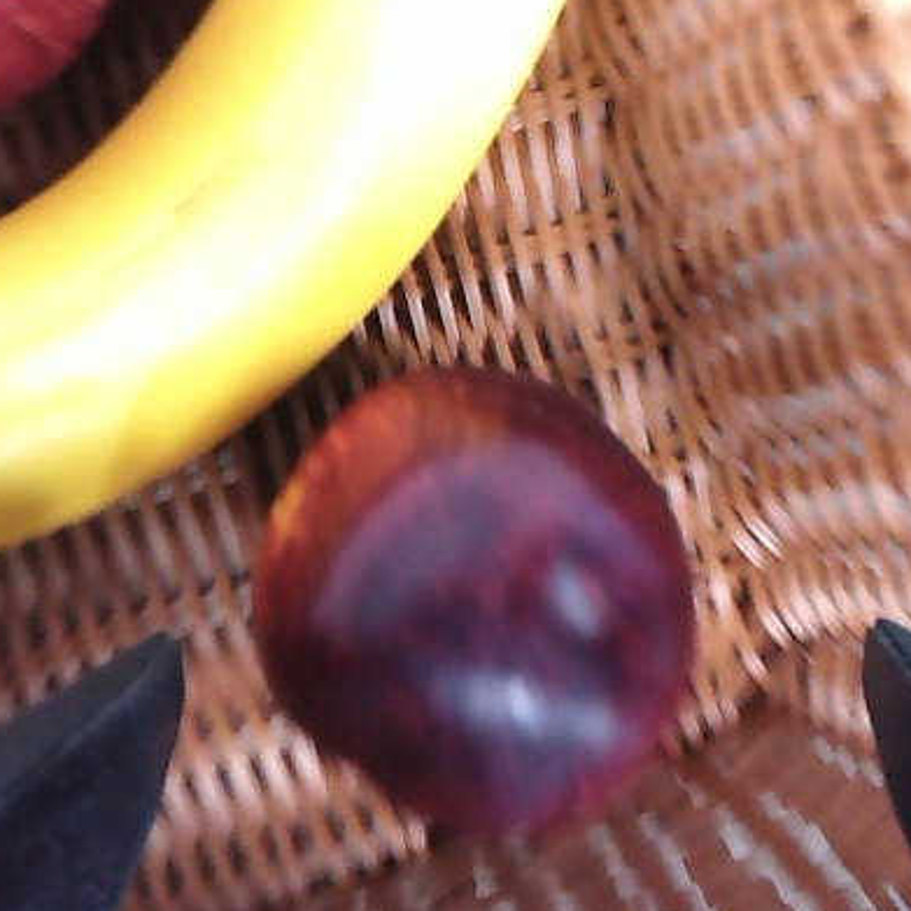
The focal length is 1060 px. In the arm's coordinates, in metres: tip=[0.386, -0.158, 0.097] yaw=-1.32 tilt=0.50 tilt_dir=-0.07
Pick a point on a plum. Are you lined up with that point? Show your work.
Plum: at (476, 599)
Where the gripper would land: (535, 656)
Offset right in the picture ≈ -0.007 m
Offset up in the picture ≈ 0.007 m
Picture right, in the arm's axes = (cos(yaw), sin(yaw)) = (cos(-1.32), sin(-1.32)) = (0.248, -0.969)
Picture up, in the arm's axes = (-sin(yaw), cos(yaw)) = (0.969, 0.248)
Move = offset right × picture right + offset up × picture up = -0.007 × (0.248, -0.969) + 0.007 × (0.969, 0.248) = (0.005, 0.009) m
Goal = tip + move = (0.386, -0.158) + (0.005, 0.009) = (0.391, -0.149) m
Distance to move = √(0.005² + 0.009²) = 0.010 m
Lined up (within 0.02 m)? 0.010 < 0.02, so yes
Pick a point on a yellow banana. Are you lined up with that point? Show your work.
Yellow banana: at (208, 238)
Where the gripper would land: (535, 656)
Offset right in the picture ≈ -0.039 m
Offset up in the picture ≈ 0.052 m
Picture right, in the arm's axes = (cos(yaw), sin(yaw)) = (cos(-1.32), sin(-1.32)) = (0.248, -0.969)
Picture up, in the arm's axes = (-sin(yaw), cos(yaw)) = (0.969, 0.248)
Move = offset right × picture right + offset up × picture up = -0.039 × (0.248, -0.969) + 0.052 × (0.969, 0.248) = (0.041, 0.051) m
Goal = tip + move = (0.386, -0.158) + (0.041, 0.051) = (0.427, -0.107) m
Distance to move = √(0.041² + 0.051²) = 0.065 m
Lined up (within 0.02 m)? 0.065 ≥ 0.02, so no
